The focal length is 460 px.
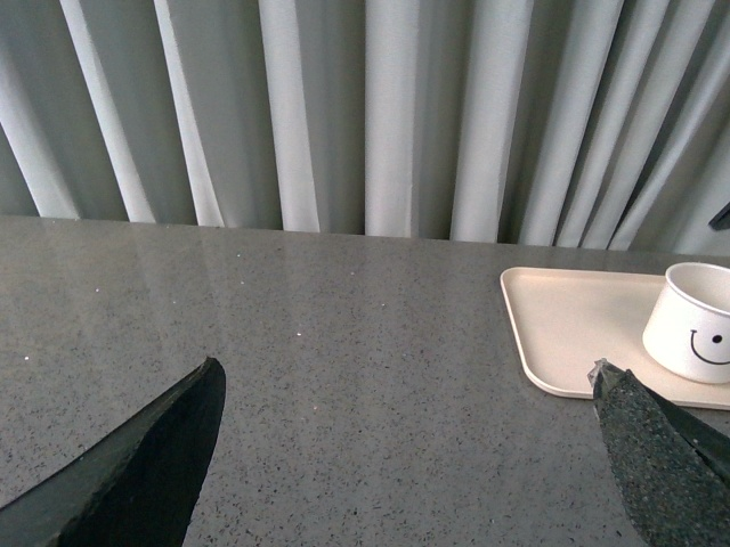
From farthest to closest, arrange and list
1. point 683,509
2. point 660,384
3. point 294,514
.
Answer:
point 660,384, point 294,514, point 683,509

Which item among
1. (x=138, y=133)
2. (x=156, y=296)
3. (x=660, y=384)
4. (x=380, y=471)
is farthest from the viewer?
(x=138, y=133)

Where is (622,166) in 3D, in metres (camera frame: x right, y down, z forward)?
(0.343, -0.151, 0.601)

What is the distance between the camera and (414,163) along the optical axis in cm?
62.7

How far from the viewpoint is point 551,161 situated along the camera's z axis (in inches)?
24.11

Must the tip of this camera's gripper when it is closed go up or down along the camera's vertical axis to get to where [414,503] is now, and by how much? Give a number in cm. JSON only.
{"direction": "down", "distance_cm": 14.2}

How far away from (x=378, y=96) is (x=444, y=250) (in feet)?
0.764

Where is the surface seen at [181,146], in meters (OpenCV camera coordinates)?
(-0.274, -0.201, 0.680)

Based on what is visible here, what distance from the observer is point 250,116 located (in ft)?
2.128

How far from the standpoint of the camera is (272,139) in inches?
26.15

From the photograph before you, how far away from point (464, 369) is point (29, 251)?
64.1 cm

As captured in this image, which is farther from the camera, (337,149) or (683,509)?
(337,149)

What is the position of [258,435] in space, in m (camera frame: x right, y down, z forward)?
(-0.088, 0.130, 0.379)

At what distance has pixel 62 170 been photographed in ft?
2.316

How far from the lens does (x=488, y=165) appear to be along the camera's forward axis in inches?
24.43

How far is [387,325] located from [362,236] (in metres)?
0.233

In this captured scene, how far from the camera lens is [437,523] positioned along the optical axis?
1.043 feet

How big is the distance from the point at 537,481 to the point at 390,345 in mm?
191

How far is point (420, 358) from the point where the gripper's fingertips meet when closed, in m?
0.369

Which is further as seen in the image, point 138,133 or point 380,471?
point 138,133

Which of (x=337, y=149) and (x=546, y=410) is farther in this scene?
(x=337, y=149)

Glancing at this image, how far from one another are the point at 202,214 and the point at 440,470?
1.781 feet

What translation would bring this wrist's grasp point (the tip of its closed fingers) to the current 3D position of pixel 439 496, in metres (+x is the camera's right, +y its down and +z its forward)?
(0.047, 0.139, 0.233)

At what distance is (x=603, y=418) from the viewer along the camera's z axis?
3.74 inches

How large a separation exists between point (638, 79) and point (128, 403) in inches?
25.61

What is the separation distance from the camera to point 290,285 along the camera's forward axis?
580mm

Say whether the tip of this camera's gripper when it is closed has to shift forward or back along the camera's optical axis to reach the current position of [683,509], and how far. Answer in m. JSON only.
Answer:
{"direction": "back", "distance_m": 0.028}
